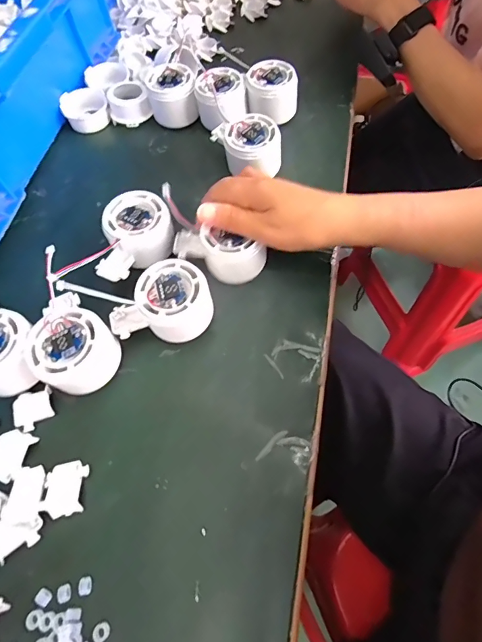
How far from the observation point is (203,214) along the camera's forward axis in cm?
34.1

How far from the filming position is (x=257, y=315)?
37.8 cm

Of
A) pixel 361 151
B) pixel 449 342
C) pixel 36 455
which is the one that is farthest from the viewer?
pixel 449 342

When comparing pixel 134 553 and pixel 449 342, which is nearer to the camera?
pixel 134 553

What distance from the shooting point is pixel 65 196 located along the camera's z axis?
1.481 ft

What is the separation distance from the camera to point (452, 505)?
422mm

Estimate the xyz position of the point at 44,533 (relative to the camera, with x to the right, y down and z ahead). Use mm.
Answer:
(-136, 146, 321)

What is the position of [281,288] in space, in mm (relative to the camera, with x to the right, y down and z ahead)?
(40, -33, 389)

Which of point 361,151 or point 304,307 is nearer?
point 304,307

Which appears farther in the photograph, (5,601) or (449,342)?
(449,342)

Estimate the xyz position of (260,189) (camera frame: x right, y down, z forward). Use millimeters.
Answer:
(17, -113, 337)

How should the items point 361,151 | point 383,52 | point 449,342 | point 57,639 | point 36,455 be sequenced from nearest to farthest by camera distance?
1. point 57,639
2. point 36,455
3. point 383,52
4. point 361,151
5. point 449,342

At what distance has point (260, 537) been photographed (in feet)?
1.016

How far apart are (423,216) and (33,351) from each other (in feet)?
1.050

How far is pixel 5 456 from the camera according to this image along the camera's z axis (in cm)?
34.2

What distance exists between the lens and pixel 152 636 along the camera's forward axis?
0.975ft

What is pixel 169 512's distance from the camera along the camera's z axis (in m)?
0.322

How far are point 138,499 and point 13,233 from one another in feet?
0.938

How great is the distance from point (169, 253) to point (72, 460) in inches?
7.23

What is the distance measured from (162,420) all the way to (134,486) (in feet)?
0.160

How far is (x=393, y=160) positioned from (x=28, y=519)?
0.765m

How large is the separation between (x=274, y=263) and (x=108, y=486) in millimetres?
231

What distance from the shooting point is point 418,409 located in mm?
493
